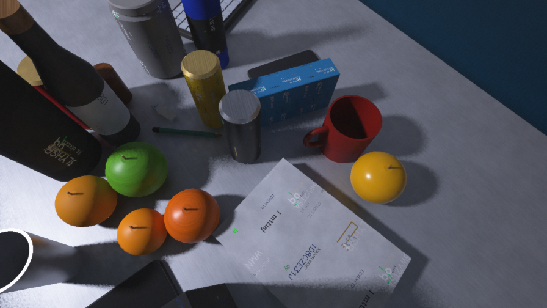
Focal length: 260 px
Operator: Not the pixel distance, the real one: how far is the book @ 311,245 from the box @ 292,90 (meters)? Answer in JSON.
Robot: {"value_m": 0.230}
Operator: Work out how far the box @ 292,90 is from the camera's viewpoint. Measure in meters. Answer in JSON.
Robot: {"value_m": 0.402}
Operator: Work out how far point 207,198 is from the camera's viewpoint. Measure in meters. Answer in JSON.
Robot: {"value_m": 0.349}
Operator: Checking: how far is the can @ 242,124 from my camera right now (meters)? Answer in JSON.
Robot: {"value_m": 0.319}
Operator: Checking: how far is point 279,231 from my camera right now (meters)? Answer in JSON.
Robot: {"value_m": 0.358}
